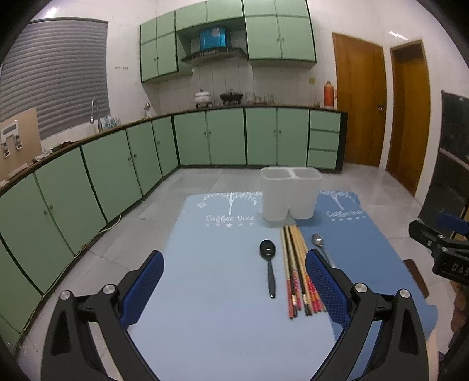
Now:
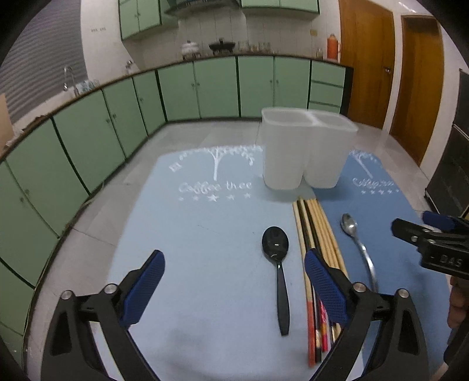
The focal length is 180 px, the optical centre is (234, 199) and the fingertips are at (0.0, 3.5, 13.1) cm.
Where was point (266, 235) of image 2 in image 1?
[262, 244]
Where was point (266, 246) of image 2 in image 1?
[261, 249]
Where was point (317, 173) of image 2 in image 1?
[296, 209]
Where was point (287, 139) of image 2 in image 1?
[274, 188]
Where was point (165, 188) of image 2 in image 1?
[195, 218]
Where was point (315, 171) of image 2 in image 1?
[295, 208]
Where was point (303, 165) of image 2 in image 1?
[287, 205]
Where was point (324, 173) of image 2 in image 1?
[301, 209]
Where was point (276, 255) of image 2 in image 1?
[268, 254]
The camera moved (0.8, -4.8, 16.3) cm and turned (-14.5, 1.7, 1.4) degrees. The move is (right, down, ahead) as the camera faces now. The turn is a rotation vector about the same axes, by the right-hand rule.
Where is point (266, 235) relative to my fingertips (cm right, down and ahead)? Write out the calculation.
Match in image 1: (262, 244)
Lens distortion: small
Without the rotation = (262, 244) rotated by (14.5, -1.7, -1.4) degrees = (256, 197)
Shift in y = 197 - 235 = -38 px
Pixels from centre = 197 - 199 = -2 px
Depth = (focal length * move down - pixels from centre * move ahead) / shift = (180 * (-4.8) - (-2) * 16.3) / (-38) = (-864 - (-32.6)) / (-38) = -831.4 / (-38) = 21.9 cm
Right of the camera ~ 4.0 cm
Down from the camera ~ 4.5 cm
From the fingertips = (right, down, depth) - fingertips = (4.0, 4.5, 21.9) - (0.0, 3.5, 13.1) = (4.0, 1.0, 8.8) cm
Is that point where the fingertips would close? no
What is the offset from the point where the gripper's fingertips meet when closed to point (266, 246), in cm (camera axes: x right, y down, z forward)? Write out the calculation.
Match in image 1: (261, 249)
Lens distortion: small
Without the rotation = (261, 249) rotated by (14.5, -1.7, -1.4) degrees = (255, 202)
Shift in y = 202 - 246 = -44 px
Pixels from centre = 202 - 199 = 3 px
Depth = (focal length * move down - pixels from centre * move ahead) / shift = (180 * (-4.8) - 3 * 16.3) / (-44) = (-864 - 48.9) / (-44) = -912.9 / (-44) = 20.7 cm
Right of the camera ~ 3.8 cm
Down from the camera ~ 5.6 cm
From the fingertips = (right, down, depth) - fingertips = (3.8, 5.6, 20.7) - (0.0, 3.5, 13.1) = (3.8, 2.1, 7.6) cm
Is that point where the fingertips would close? no
